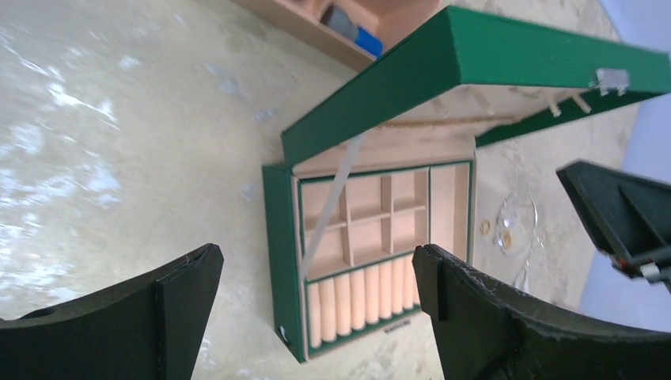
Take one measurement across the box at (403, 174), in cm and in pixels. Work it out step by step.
True span ≈ 29.2 cm
Opposite edges: (272, 289), (567, 32)
Apparent span = sqrt((567 - 272)^2 + (289 - 32)^2) = 391 px
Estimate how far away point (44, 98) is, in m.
0.226
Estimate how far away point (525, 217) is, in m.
0.561
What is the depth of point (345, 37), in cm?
31.0
